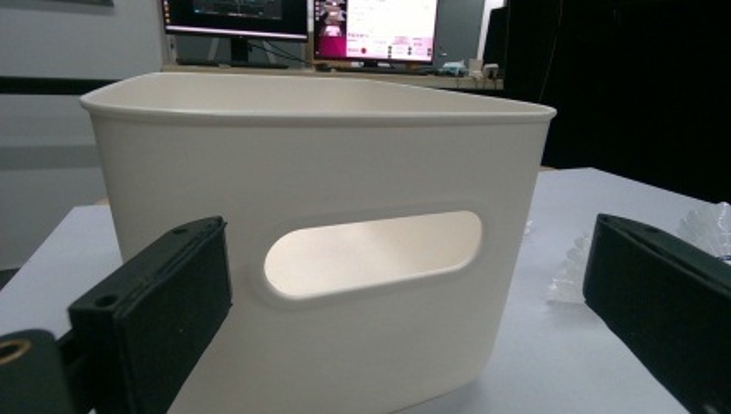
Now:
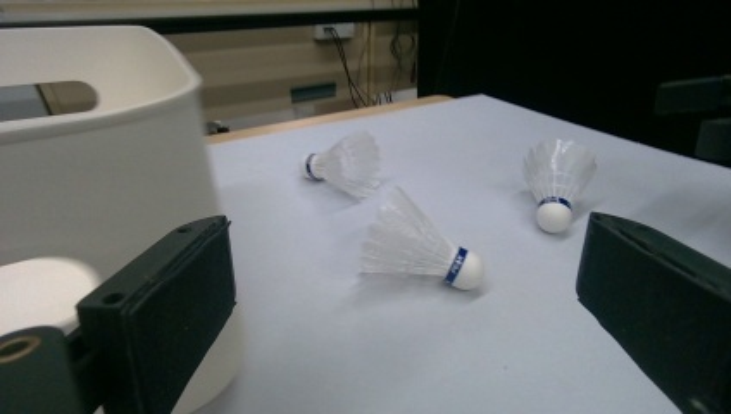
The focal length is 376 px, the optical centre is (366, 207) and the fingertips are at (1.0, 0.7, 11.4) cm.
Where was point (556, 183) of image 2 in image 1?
[728, 243]
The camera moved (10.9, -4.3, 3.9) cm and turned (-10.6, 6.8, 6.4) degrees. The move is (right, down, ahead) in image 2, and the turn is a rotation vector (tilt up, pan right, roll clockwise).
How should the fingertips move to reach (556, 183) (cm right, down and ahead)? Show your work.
In image 1: (728, 243)
Lens distortion: small
With the camera's turn undone = (728, 243) rotated by (10.6, -6.8, -6.4) degrees = (651, 138)
Disparity in x = 651 - 556 = 95 px
Pixels from centre = 651 - 366 = 285 px
Depth = (focal length · move right - pixels from centre · move ahead) / disparity = (376 · 10.9 - 285 · 3.9) / 95 = (4098.4 - 1111.5) / 95 = 2986.9 / 95 = 31.4 cm
Right of the camera = (x - centre x) · depth / focal length = (556 - 366) · 31.4 / 376 = 15.9 cm
Down from the camera = (y - centre y) · depth / focal length = (183 - 207) · 31.4 / 376 = -2.0 cm
From the fingertips = (right, down, depth) - fingertips = (15.9, -2.0, 31.4) - (1.0, 0.7, 11.4) = (14.9, -2.7, 20.0) cm
Between the fingers? no
